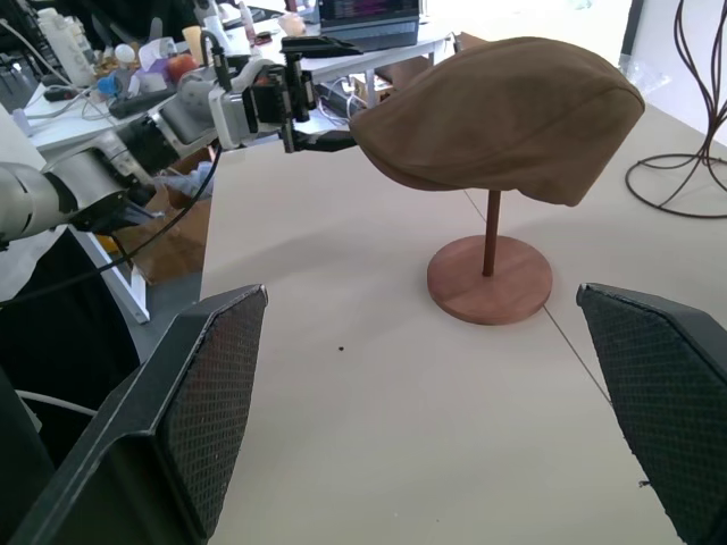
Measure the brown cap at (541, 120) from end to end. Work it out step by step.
Real size ≈ 20.1 cm
Edge pixels: (382, 104), (630, 129)
Size in the image = sqrt((630 - 382)^2 + (129 - 104)^2) = 249 px
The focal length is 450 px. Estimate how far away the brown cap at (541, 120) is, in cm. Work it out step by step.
Depth = focal length * real size / size in the image = 450 * 20.1 / 249 = 36.3 cm
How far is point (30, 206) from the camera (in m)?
0.38
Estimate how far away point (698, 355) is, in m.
0.07
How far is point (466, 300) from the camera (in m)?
0.50
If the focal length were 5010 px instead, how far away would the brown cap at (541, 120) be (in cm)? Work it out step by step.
Depth = focal length * real size / size in the image = 5010 * 20.1 / 249 = 404.4 cm
